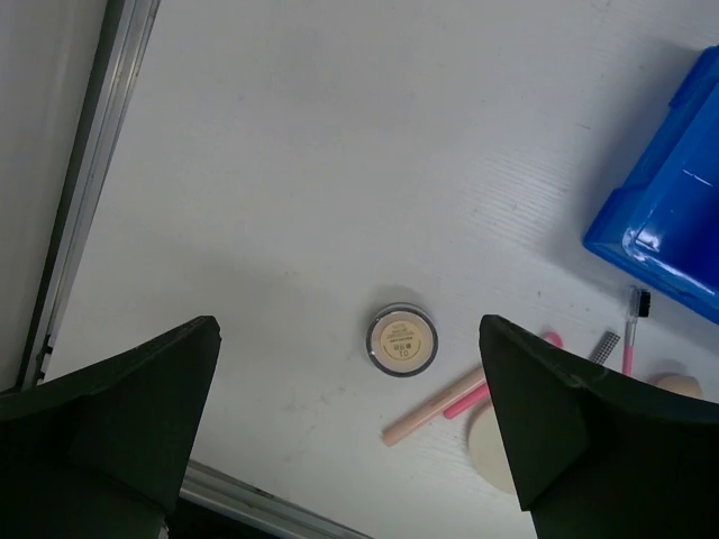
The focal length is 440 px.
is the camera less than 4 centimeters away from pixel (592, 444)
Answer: no
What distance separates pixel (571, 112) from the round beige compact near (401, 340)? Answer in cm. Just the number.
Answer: 24.3
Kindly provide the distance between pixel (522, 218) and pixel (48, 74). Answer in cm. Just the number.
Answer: 46.6
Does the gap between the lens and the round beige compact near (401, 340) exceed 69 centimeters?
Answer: no
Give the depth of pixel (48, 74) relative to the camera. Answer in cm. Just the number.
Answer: 41.8
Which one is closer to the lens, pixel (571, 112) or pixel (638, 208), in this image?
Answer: pixel (638, 208)
